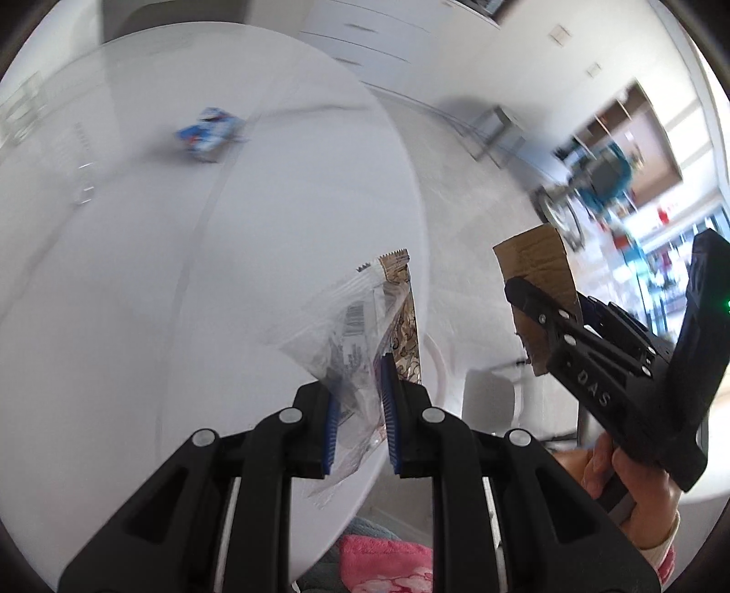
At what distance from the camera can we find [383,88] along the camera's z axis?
5.377ft

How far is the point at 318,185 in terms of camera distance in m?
0.281

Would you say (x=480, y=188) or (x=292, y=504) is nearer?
(x=292, y=504)

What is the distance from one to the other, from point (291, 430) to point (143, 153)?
1.133ft

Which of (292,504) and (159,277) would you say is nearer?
(292,504)

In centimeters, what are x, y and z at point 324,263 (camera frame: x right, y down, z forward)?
(-3.2, -3.1, 25.4)

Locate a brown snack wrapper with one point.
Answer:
(404, 315)

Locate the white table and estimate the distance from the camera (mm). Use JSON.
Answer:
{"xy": [137, 274], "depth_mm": 191}

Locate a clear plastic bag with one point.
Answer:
(340, 329)

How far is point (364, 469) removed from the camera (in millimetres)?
206

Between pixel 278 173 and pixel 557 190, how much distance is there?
2.258m

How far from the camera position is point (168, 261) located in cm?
20.5

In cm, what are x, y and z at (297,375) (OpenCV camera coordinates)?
(-5.0, 6.2, 21.5)

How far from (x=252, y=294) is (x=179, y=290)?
0.065 m

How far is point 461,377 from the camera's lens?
1131 mm

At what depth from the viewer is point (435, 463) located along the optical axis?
6.3 centimetres

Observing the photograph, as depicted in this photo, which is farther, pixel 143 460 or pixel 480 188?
pixel 480 188

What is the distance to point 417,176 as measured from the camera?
144.3 cm

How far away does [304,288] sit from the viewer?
240mm

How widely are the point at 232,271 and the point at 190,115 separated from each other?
24.3 centimetres
